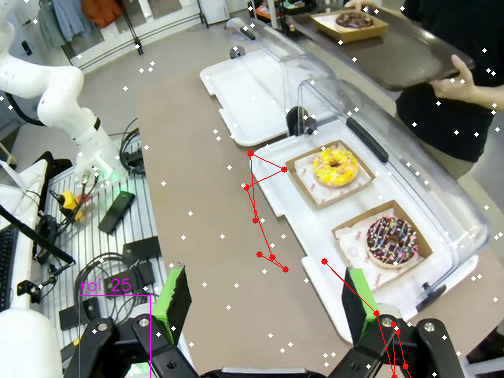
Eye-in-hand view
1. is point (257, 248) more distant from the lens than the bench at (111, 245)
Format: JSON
{"estimate": false}
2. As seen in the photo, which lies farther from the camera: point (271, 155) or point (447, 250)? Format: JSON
{"estimate": "point (271, 155)"}
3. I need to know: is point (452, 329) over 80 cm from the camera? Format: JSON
{"estimate": false}
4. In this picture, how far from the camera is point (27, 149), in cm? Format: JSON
{"estimate_cm": 246.6}
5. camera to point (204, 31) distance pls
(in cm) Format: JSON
{"estimate_cm": 310.7}
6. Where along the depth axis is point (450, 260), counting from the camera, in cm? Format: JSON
{"estimate_cm": 43.0}
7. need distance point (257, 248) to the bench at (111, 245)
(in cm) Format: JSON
{"estimate_cm": 48.1}
